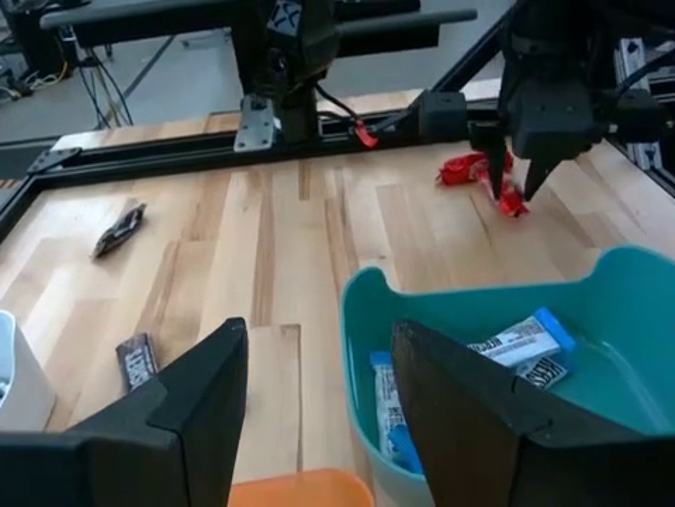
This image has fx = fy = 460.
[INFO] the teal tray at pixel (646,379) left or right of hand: right
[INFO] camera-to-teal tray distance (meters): 0.29
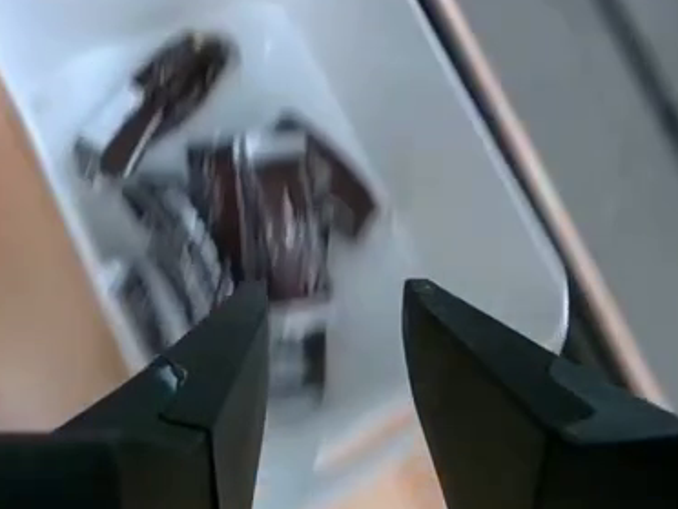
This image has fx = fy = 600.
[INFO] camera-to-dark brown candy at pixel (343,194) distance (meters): 0.25
